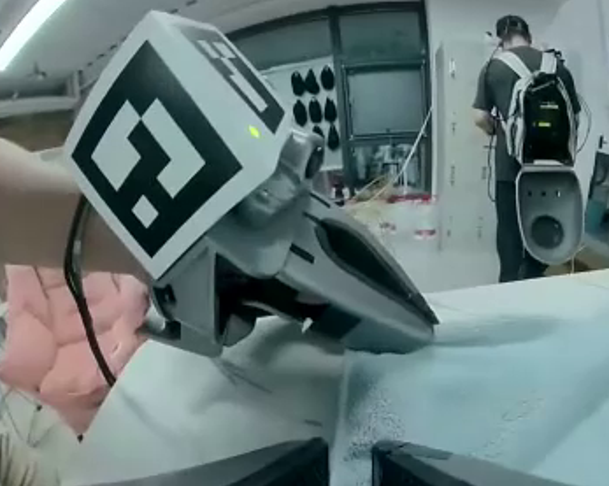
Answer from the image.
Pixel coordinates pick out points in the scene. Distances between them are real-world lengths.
Q: distance between pixel (381, 130) and pixel (416, 274)? Answer: approximately 1.70m
Pixel (351, 139) is how far from pixel (529, 314)? Answer: approximately 2.99m
Along the optical axis, what's the offset from pixel (172, 337) to pixel (416, 274)? Answer: approximately 1.74m
In this picture, how far from the camera is pixel (381, 130)? Answer: approximately 2.78m
Say the depth of pixel (425, 214). Answer: approximately 2.23m
distance camera pixel (351, 139) Answer: approximately 2.89m
